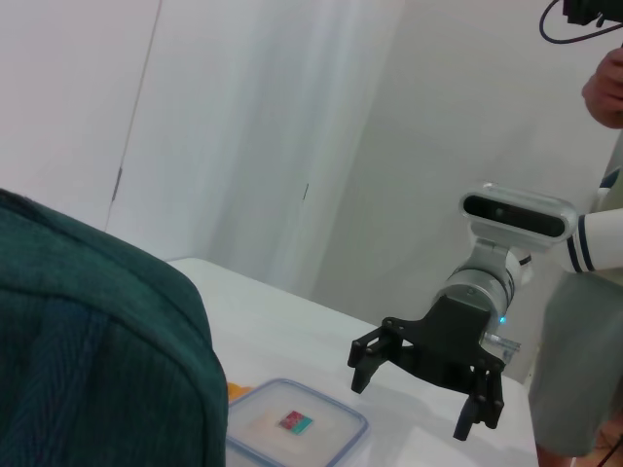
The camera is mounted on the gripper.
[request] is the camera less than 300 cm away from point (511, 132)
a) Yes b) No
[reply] a
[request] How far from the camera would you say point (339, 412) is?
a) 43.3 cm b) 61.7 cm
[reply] b
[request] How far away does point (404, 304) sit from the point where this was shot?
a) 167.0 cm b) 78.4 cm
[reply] a
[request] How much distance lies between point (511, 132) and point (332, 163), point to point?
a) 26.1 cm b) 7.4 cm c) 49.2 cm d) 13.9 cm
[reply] c
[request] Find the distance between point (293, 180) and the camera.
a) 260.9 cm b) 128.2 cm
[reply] b
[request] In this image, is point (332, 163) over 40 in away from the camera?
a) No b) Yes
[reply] b
